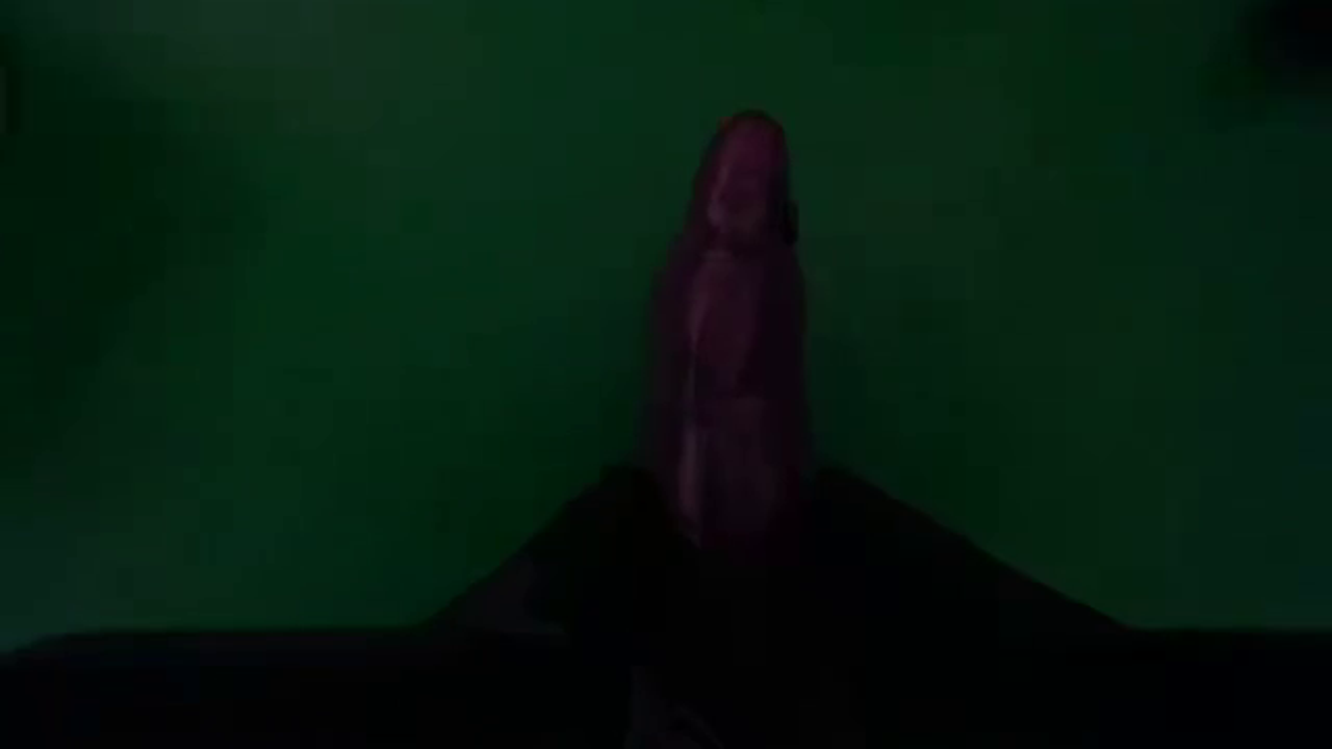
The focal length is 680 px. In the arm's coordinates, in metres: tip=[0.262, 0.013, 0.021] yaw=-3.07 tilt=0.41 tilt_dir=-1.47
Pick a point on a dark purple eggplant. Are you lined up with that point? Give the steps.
Dark purple eggplant: at (727, 356)
Going straight down, the gripper lands at: (733, 497)
Error right in the image ≈ -0.001 m
Error up in the image ≈ 0.021 m
Image right, in the arm's axes = (cos(yaw), sin(yaw)) = (cos(-3.07), sin(-3.07)) = (-0.997, -0.072)
Image up, in the arm's axes = (-sin(yaw), cos(yaw)) = (0.072, -0.997)
Move = error right × image right + error up × image up = -0.001 × (-0.997, -0.072) + 0.021 × (0.072, -0.997) = (0.003, -0.021) m
New position = tip + move = (0.262, 0.013) + (0.003, -0.021) = (0.265, -0.008) m
Length of the move = √(0.003² + (-0.021)²) = 0.021 m
Lined up (within 0.02 m)? 0.021 ≥ 0.02, so no
